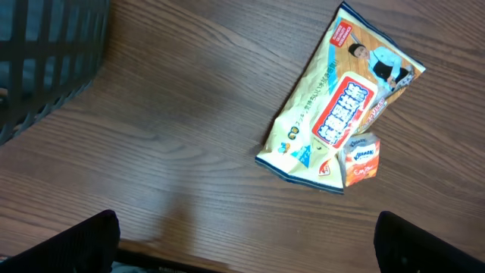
Question: The small packet at pixel <359, 152> right of the gripper?
A) Yes
B) No
Answer: A

Question: To line the hand up with the foil snack pouch at pixel <359, 74>, how far left or right, and how far up or down?
A) right 152mm; up 4mm
B) left 152mm; up 4mm
Answer: A

Question: If the gripper moves 200mm in the direction it points, is it still short of the foil snack pouch at pixel <359, 74>, or not?
A) Yes
B) No
Answer: A

Question: How far away along the pointing direction is the small packet at pixel <359, 152> from the gripper fingertips?
A) 134mm
B) 229mm
Answer: B

